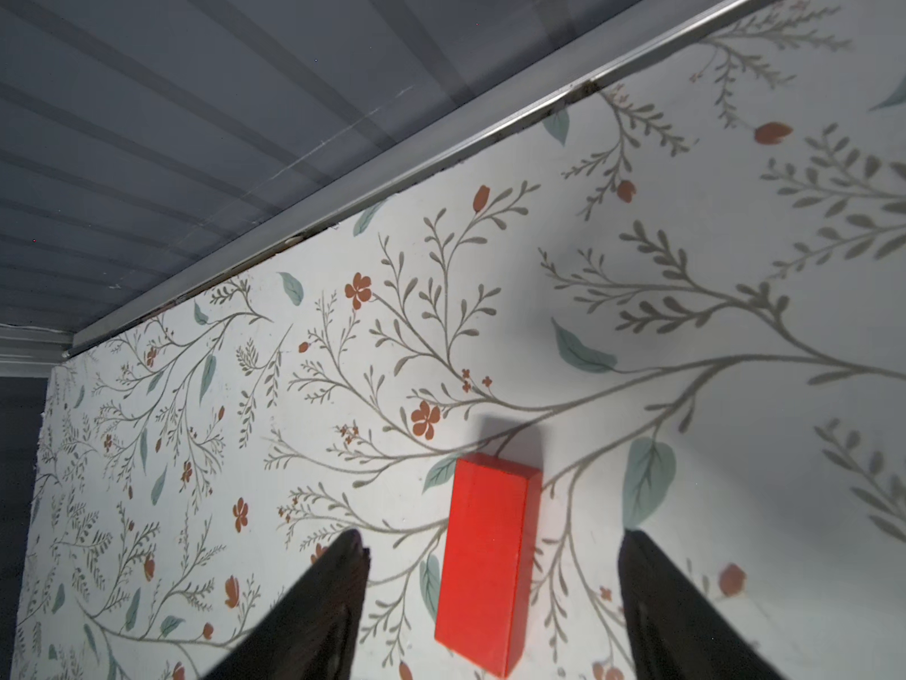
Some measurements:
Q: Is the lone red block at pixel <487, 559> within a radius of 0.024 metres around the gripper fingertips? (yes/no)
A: no
